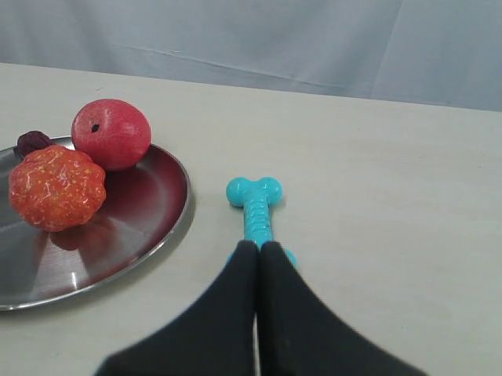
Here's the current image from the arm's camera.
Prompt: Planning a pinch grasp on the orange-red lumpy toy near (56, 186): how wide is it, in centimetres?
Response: 8.1 centimetres

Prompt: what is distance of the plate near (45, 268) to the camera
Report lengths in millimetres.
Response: 343 millimetres

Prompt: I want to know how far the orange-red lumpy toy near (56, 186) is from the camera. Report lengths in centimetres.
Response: 35.8 centimetres

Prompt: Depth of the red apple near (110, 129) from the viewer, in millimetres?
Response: 425 millimetres

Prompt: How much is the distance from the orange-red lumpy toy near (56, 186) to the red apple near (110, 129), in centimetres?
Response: 9.3 centimetres

